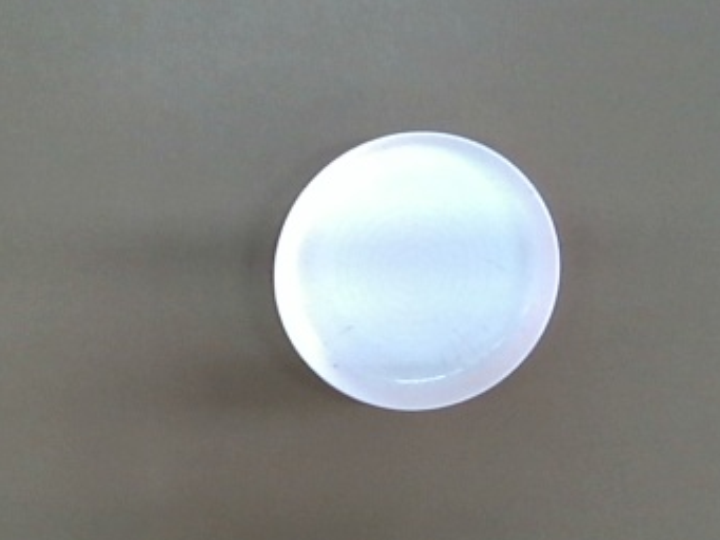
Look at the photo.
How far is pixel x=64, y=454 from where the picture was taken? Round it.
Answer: Around 56cm.
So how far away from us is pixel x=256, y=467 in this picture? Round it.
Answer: 58cm from the camera.
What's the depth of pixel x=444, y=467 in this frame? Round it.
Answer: Looks like 59cm.
